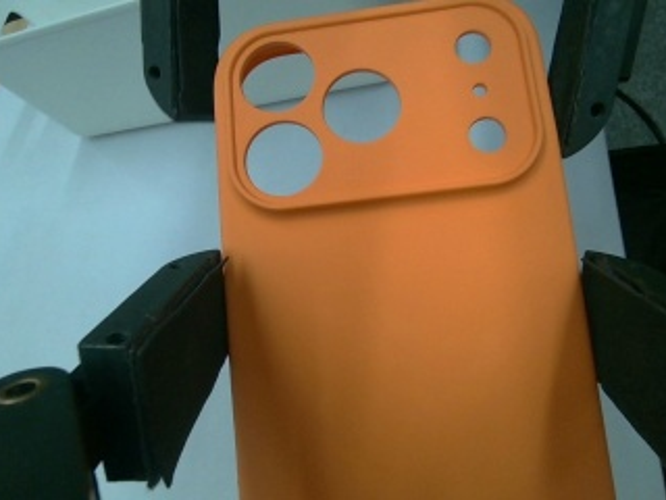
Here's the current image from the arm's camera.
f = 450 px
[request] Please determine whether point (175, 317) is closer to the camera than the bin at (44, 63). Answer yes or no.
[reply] yes
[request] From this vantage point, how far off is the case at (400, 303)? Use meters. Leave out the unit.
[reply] 0.082
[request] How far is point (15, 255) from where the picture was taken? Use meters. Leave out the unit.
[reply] 0.327
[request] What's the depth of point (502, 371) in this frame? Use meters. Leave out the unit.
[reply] 0.079
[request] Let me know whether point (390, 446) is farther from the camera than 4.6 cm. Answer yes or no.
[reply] yes
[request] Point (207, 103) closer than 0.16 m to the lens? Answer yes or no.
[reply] yes
